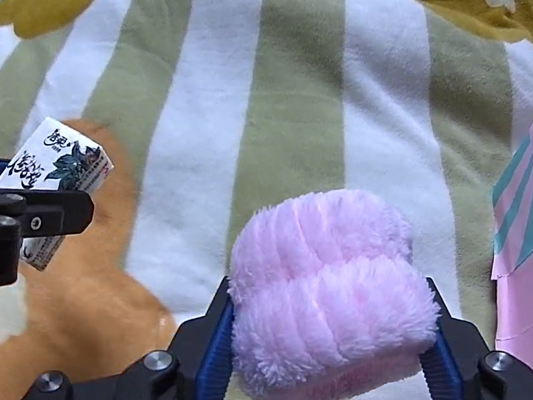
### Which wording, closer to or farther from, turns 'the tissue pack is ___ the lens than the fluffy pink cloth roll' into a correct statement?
farther from

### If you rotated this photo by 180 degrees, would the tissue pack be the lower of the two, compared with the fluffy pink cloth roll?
yes

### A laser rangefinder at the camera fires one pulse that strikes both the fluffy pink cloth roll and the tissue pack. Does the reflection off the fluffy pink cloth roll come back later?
no

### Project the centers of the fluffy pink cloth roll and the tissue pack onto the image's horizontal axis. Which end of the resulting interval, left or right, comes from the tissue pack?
left

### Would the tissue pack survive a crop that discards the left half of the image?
no

